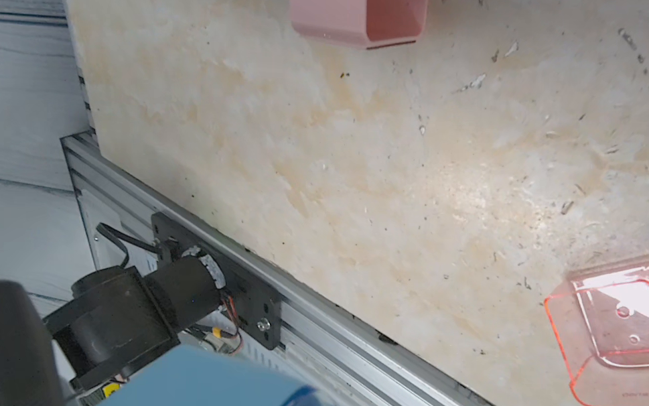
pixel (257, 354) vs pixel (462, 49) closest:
Pixel (462, 49)
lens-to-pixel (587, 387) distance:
24.7 cm
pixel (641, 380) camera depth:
22.4 cm
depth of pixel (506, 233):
25.2 cm
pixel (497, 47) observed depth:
22.6 cm
